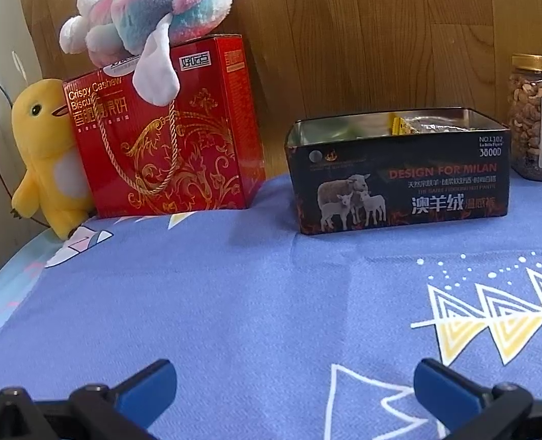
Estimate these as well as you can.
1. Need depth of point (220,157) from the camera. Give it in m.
Roughly 0.412 m from the viewpoint.
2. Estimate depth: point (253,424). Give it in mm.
Its depth is about 180 mm.
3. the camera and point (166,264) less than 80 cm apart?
Yes
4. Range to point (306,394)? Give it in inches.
The depth is 7.5 in.
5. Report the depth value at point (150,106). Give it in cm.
Roughly 39.5 cm from the viewpoint.
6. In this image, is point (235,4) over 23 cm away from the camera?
Yes
